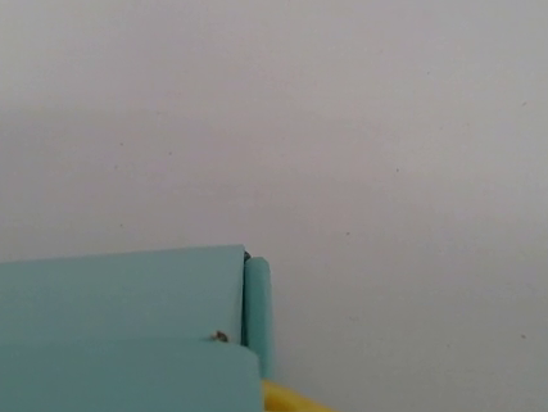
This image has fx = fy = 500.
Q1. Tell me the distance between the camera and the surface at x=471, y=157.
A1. Around 7.8 inches

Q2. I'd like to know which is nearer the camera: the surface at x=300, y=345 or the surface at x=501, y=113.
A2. The surface at x=300, y=345

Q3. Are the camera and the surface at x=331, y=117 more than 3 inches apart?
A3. Yep

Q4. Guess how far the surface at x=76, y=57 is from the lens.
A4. Around 8.8 inches

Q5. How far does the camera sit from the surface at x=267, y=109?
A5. Around 8.3 inches

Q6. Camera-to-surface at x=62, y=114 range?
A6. Around 8.3 inches

